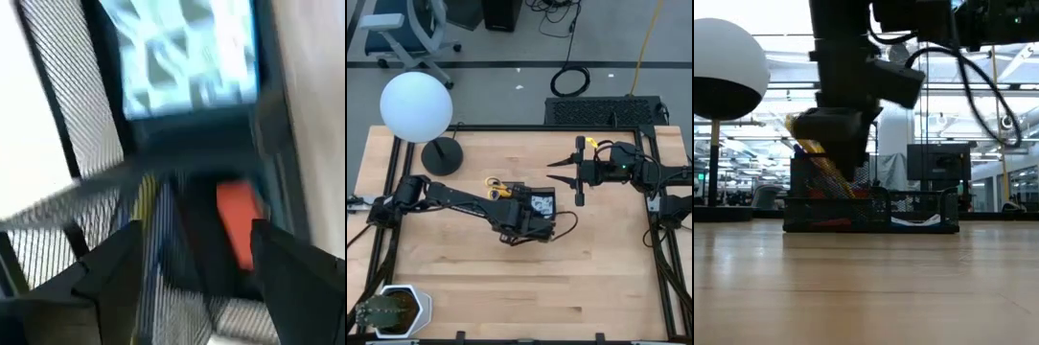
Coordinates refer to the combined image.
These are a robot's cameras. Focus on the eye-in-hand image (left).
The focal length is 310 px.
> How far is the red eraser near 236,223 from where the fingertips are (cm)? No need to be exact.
7 cm.
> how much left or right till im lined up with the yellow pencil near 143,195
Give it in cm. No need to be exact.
Left by 2 cm.
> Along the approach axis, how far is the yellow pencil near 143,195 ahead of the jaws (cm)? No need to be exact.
4 cm.
